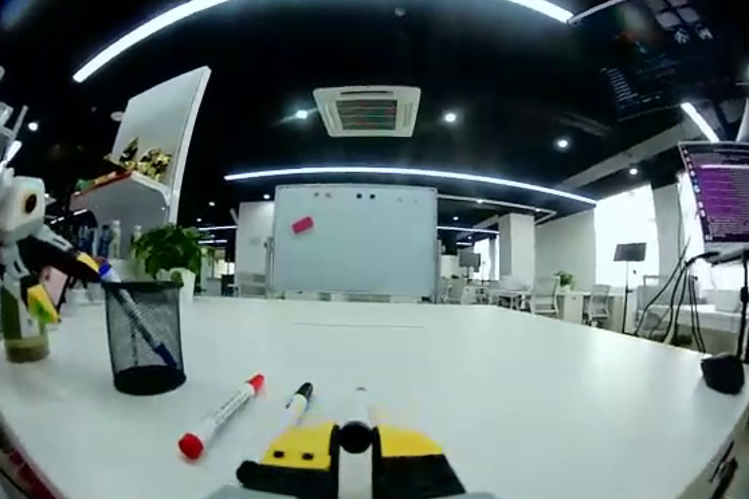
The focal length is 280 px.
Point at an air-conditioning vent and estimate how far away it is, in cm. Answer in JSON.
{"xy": [368, 109], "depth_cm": 230.2}
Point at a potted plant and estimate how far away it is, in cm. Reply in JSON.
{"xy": [167, 251], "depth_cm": 84.1}
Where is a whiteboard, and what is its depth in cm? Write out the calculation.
Location: (348, 240)
Edge pixels: (273, 237), (438, 244)
Apparent size = √((438 − 273)² + (244 − 237)²) = 165 px
Physical size ≈ 88.8 cm
Distance = focal length × physical size / apparent size = 280 × 88.8 / 165 = 150.7 cm
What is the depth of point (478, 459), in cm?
13.3
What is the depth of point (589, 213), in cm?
429.1
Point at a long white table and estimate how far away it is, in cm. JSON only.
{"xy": [520, 384], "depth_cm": 24.7}
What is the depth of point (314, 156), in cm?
407.2
